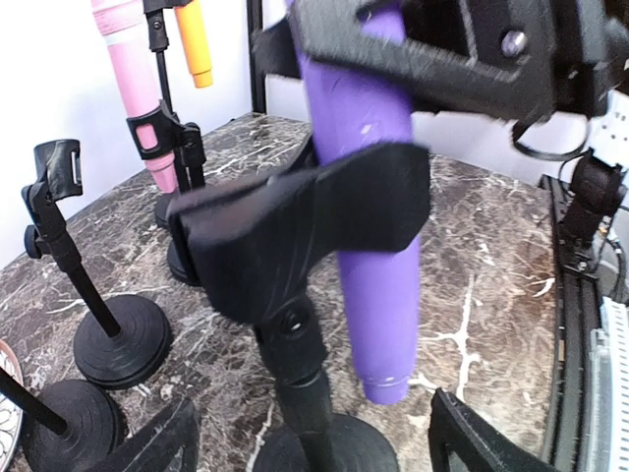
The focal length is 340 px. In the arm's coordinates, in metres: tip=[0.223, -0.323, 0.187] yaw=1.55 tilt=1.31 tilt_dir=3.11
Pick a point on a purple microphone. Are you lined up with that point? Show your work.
Purple microphone: pixel (359, 110)
Going straight down, the gripper lands: below the picture
Offset right in the picture ≈ 0.012 m
Offset up in the picture ≈ 0.053 m
Picture right, in the arm's axes = (cos(yaw), sin(yaw)) = (cos(1.55), sin(1.55)) = (0.021, 1.000)
Picture up, in the arm's axes = (-sin(yaw), cos(yaw)) = (-1.000, 0.021)
Move = offset right × picture right + offset up × picture up = 0.012 × (0.021, 1.000) + 0.053 × (-1.000, 0.021) = (-0.053, 0.013) m
Target = tip + move = (0.223, -0.323) + (-0.053, 0.013) = (0.170, -0.310) m
Length of the move = √((-0.053)² + 0.013²) = 0.055 m
Lined up (within 0.02 m)? 0.055 ≥ 0.02, so no
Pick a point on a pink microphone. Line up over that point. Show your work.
Pink microphone: pixel (121, 20)
Going straight down, the gripper lands: below the picture
Offset right in the picture ≈ -0.146 m
Offset up in the picture ≈ 0.223 m
Picture right, in the arm's axes = (cos(yaw), sin(yaw)) = (cos(1.55), sin(1.55)) = (0.021, 1.000)
Picture up, in the arm's axes = (-sin(yaw), cos(yaw)) = (-1.000, 0.021)
Move = offset right × picture right + offset up × picture up = -0.146 × (0.021, 1.000) + 0.223 × (-1.000, 0.021) = (-0.226, -0.141) m
Target = tip + move = (0.223, -0.323) + (-0.226, -0.141) = (-0.003, -0.464) m
Length of the move = √((-0.226)² + (-0.141)²) = 0.266 m
Already lined up (within 0.02 m)? 0.266 ≥ 0.02, so no
